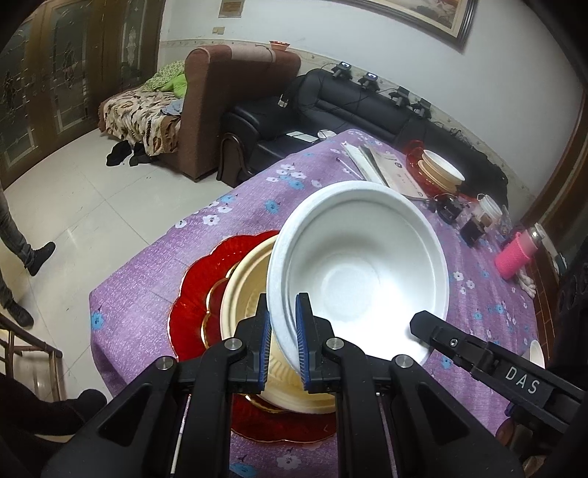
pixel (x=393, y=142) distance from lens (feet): 4.2
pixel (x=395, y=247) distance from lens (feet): 0.5
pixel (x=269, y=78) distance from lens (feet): 4.2
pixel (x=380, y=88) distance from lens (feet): 4.2
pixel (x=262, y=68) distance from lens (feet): 3.8
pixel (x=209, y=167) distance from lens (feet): 4.9
